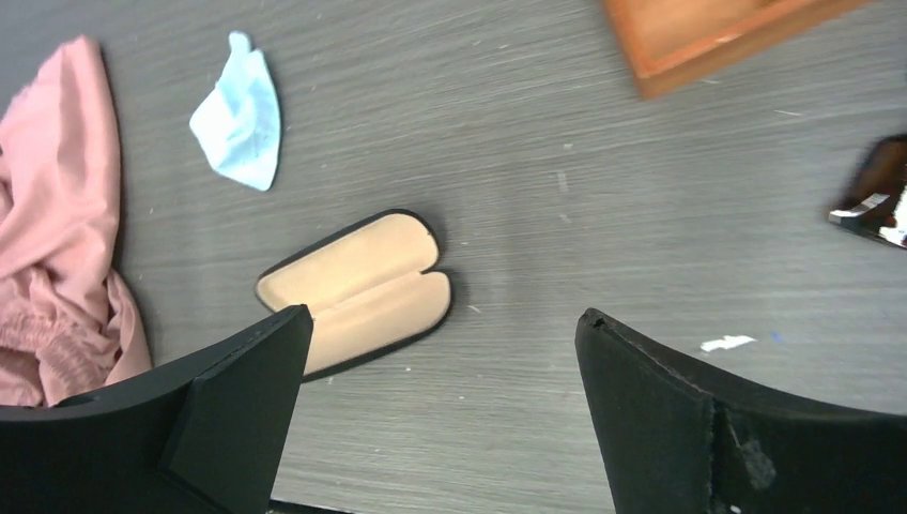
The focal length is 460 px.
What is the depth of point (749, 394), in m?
0.078
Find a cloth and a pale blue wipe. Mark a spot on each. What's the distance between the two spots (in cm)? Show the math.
Cloth: pixel (74, 348), depth ≈ 45.2 cm
Pale blue wipe: pixel (234, 122), depth ≈ 42.7 cm
Gap across the image ≈ 27.5 cm
Depth gap = 45.2 - 42.7 = 2.5 cm
Distance = sqrt(gap across the image^2 + depth gap^2) = sqrt(27.5^2 + 2.5^2) = 27.6 cm
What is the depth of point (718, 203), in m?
0.292
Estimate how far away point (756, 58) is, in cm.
28.3
